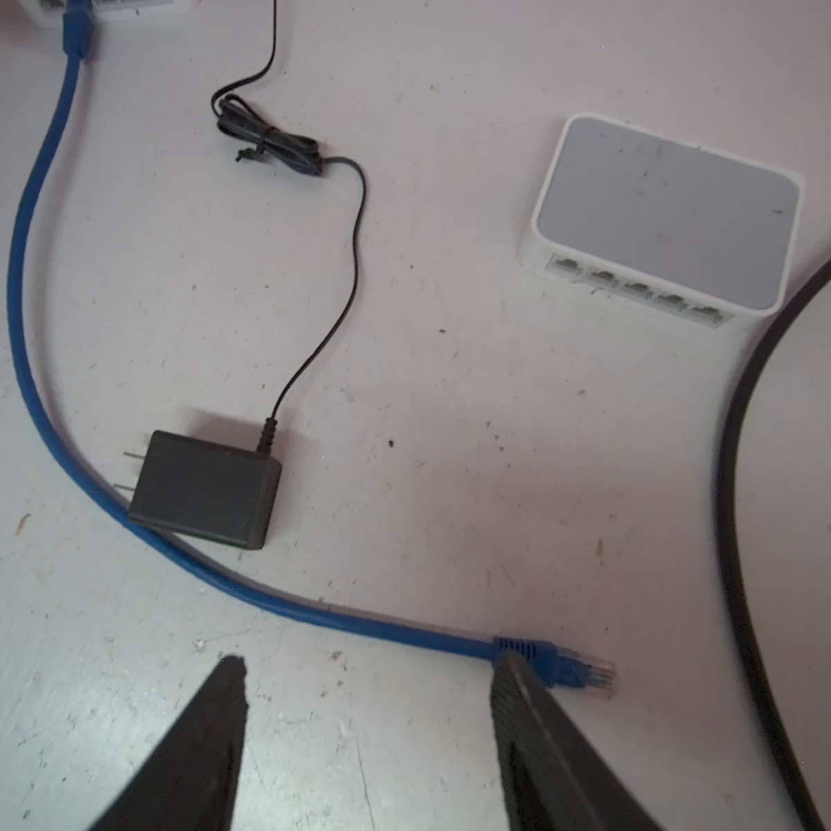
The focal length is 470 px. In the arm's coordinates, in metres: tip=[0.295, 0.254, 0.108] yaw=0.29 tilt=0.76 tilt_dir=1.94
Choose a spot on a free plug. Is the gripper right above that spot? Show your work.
Free plug: pixel (573, 669)
Where the gripper would land: (373, 623)
Offset right in the image ≈ 0.075 m
Offset up in the image ≈ -0.015 m
Image right, in the arm's axes = (cos(yaw), sin(yaw)) = (cos(0.29), sin(0.29)) = (0.958, 0.286)
Image up, in the arm's axes = (-sin(yaw), cos(yaw)) = (-0.286, 0.958)
Move = offset right · image right + offset up · image up = 0.075 · (0.958, 0.286) + (-0.015) · (-0.286, 0.958) = (0.076, 0.007) m
Goal = tip + move = (0.295, 0.254) + (0.076, 0.007) = (0.371, 0.261) m
Length of the move = √(0.076² + 0.007²) = 0.076 m
Lined up (within 0.02 m)? 0.076 ≥ 0.02, so no
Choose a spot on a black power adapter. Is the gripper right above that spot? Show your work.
Black power adapter: pixel (206, 489)
Where the gripper would land: (373, 623)
Offset right in the image ≈ -0.063 m
Offset up in the image ≈ 0.047 m
Image right, in the arm's axes = (cos(yaw), sin(yaw)) = (cos(0.29), sin(0.29)) = (0.958, 0.286)
Image up, in the arm's axes = (-sin(yaw), cos(yaw)) = (-0.286, 0.958)
Move = offset right · image right + offset up · image up = -0.063 · (0.958, 0.286) + 0.047 · (-0.286, 0.958) = (-0.074, 0.027) m
Goal = tip + move = (0.295, 0.254) + (-0.074, 0.027) = (0.221, 0.281) m
Length of the move = √((-0.074)² + 0.027²) = 0.079 m
Lined up (within 0.02 m)? 0.079 ≥ 0.02, so no
